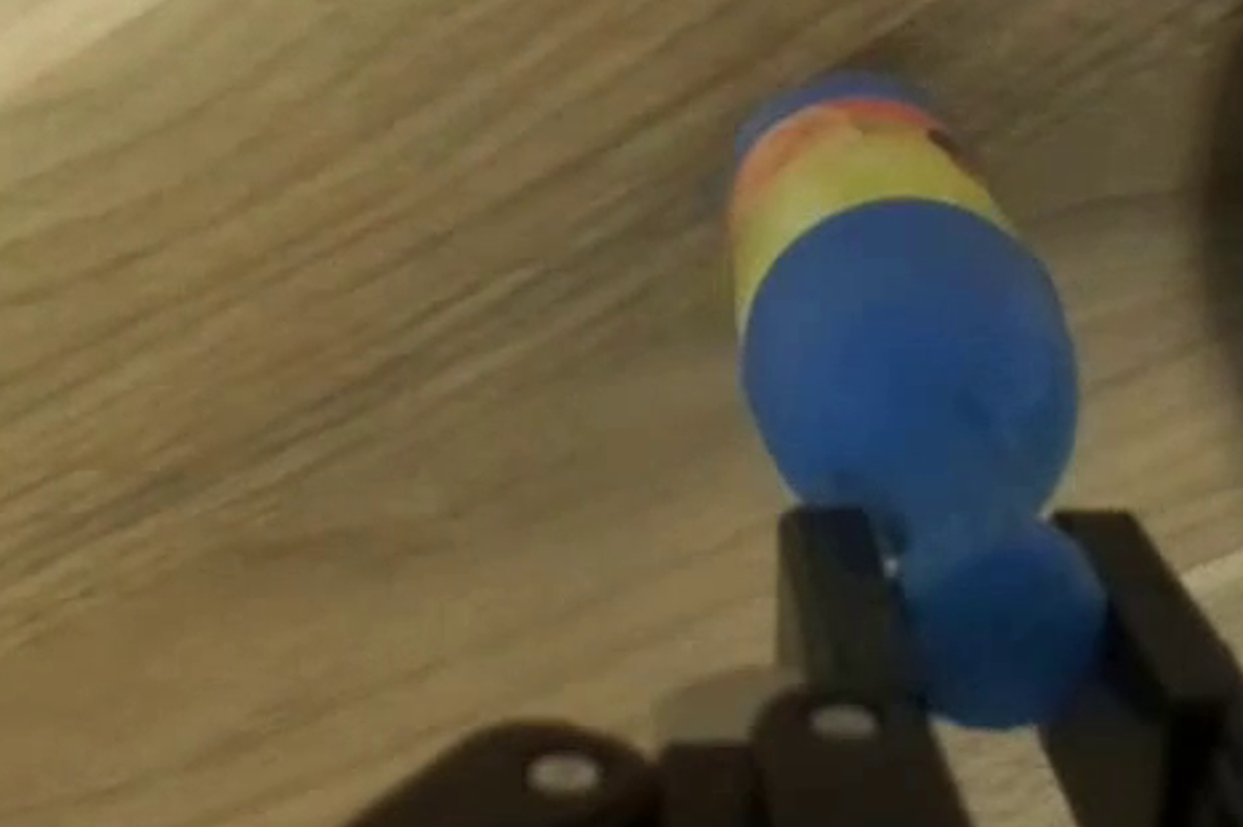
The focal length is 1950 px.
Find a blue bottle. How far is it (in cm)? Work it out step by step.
Location: (908, 368)
Edges: (791, 485), (1064, 309)
Span in pixels = √((1064 − 791)² + (485 − 309)²) = 325 px
Actual span ≈ 3.3 cm
Depth = focal length × actual span / span in pixels = 1950 × 3.3 / 325 = 19.8 cm
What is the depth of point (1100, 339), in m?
0.28
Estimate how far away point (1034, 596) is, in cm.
15.5
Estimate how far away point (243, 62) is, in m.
0.27
